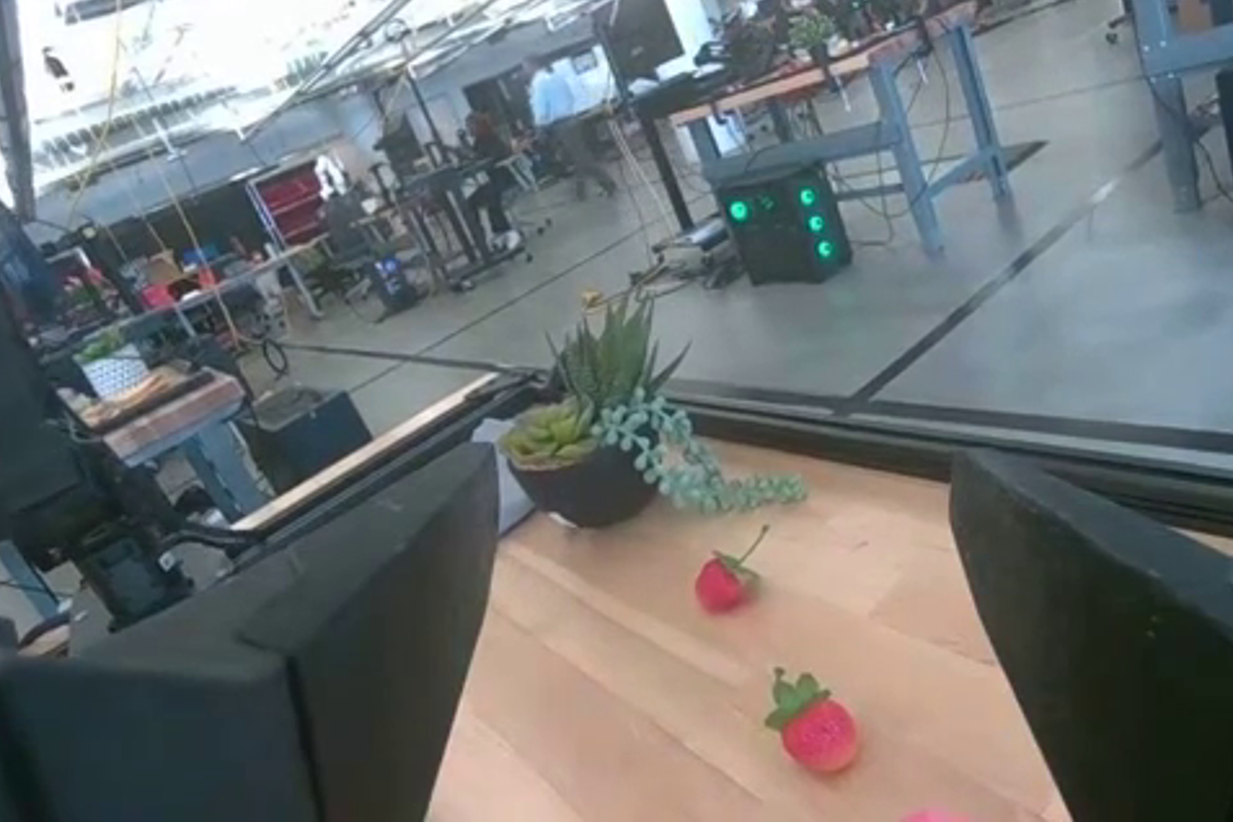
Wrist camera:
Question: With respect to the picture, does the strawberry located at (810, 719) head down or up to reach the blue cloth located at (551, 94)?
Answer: up

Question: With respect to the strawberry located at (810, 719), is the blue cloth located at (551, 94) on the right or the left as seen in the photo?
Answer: left

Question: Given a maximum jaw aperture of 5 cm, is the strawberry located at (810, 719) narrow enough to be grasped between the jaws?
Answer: yes

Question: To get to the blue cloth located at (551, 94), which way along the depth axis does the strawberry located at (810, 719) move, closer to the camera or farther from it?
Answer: farther

